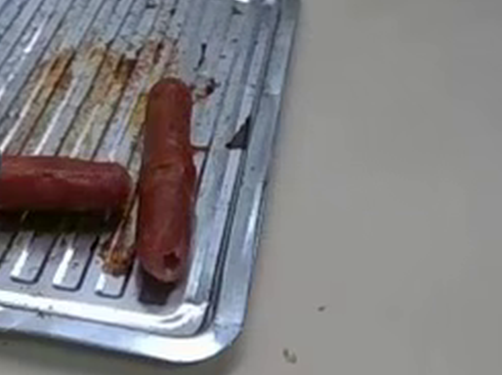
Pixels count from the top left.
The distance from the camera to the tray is 32.2 centimeters.
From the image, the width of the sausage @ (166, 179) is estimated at 1.7 centimeters.
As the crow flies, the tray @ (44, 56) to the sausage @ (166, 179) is 9.7 centimeters.
